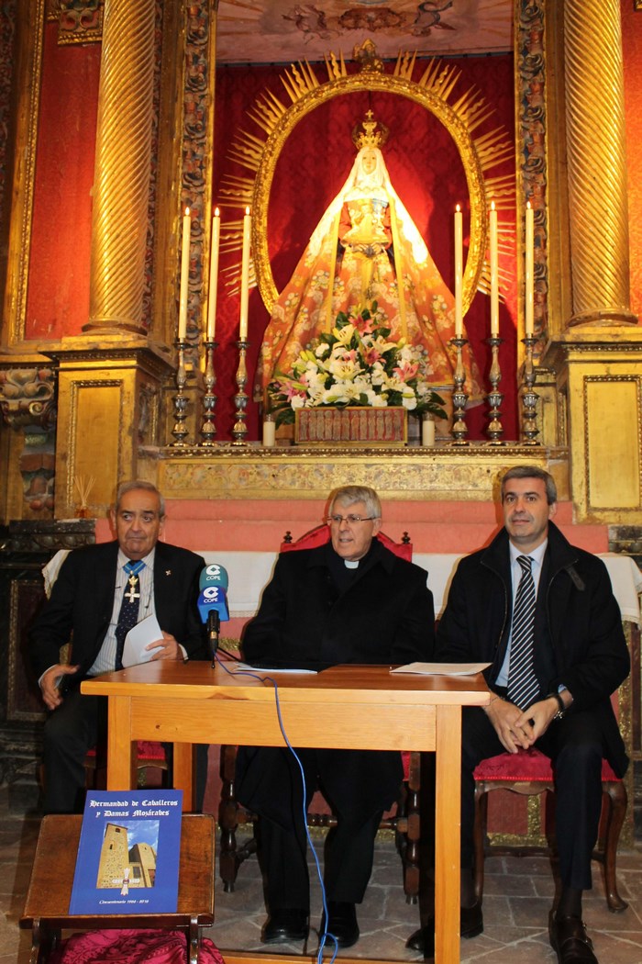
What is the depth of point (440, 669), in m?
2.383
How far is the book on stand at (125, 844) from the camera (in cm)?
197.5
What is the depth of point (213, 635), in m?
2.311
